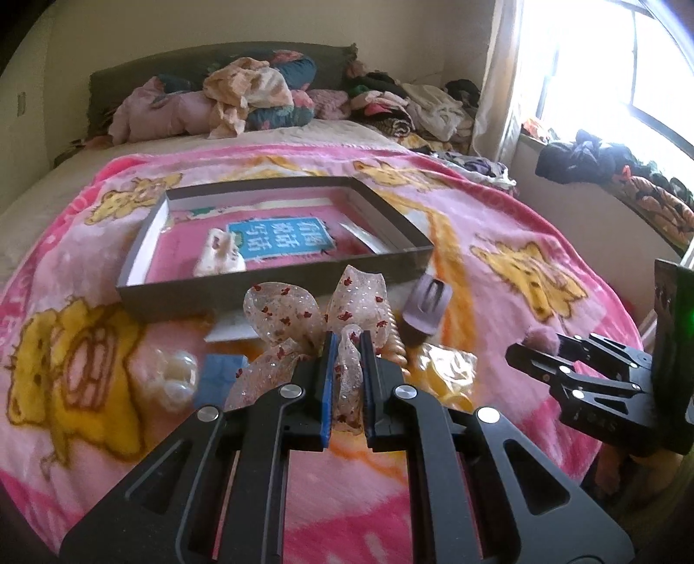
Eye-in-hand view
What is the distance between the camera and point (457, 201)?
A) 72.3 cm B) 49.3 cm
B)
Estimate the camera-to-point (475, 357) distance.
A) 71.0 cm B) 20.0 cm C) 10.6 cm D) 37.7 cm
B)
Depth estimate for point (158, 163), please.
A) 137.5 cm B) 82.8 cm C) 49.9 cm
C)
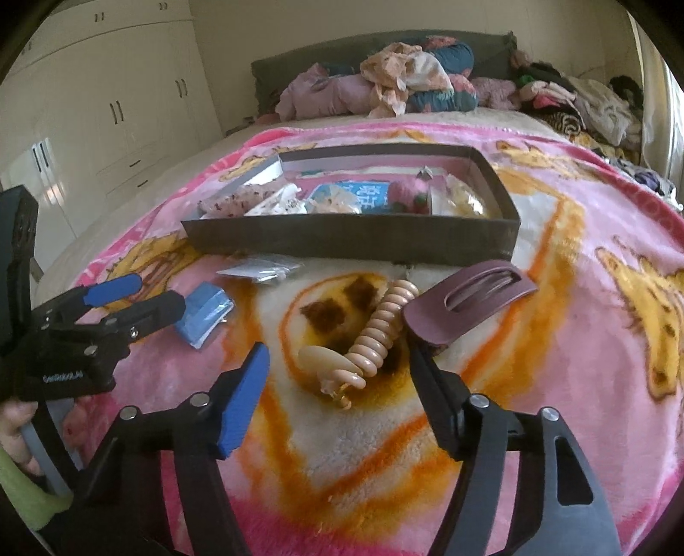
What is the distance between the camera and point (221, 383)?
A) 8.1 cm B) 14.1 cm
A)
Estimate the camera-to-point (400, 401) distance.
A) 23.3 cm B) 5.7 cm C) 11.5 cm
C)
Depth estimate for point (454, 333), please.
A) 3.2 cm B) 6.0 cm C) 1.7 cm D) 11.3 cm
D)
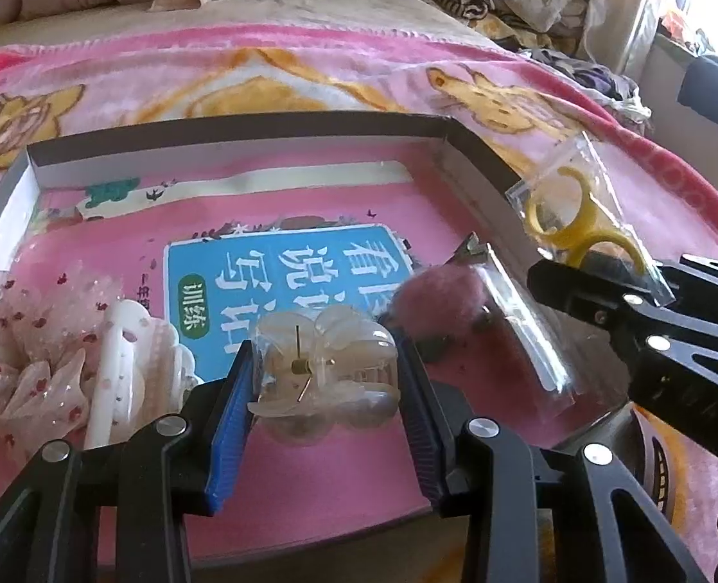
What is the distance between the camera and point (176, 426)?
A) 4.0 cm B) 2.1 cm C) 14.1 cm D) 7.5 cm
D)
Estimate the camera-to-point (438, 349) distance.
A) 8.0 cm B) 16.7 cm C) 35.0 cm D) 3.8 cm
B)
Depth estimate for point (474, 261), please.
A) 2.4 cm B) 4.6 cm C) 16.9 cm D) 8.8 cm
C)
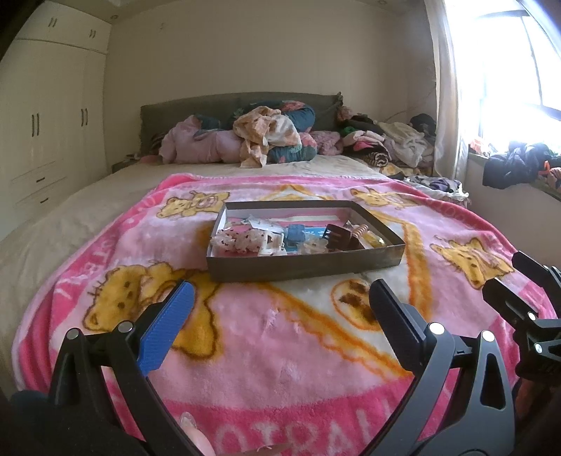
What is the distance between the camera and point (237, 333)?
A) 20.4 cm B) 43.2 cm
A)
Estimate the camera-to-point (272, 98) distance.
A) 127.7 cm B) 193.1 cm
B)
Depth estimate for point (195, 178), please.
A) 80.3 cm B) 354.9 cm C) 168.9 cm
A)
